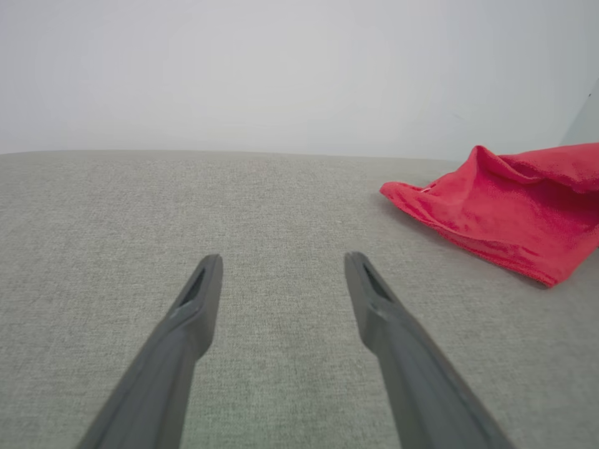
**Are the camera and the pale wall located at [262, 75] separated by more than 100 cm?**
no

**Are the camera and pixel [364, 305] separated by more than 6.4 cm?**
yes

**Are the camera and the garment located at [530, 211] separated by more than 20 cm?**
yes

